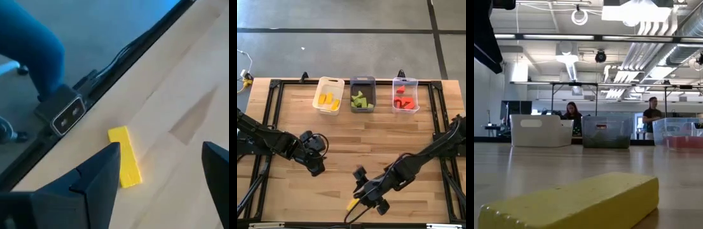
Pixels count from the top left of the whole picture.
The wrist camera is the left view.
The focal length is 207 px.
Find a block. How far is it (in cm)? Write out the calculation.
Pixel: (125, 158)
Edge pixels: (117, 127), (132, 186)
Apparent size = sqrt((132 - 117)**2 + (186 - 127)**2) = 61 px
Physical size ~ 7.2 cm
Distance from the camera = focal length * physical size / apparent size = 207 * 7.2 / 61 = 24.4 cm
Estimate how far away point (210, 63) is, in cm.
33.9
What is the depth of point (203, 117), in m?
0.298
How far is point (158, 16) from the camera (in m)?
0.358
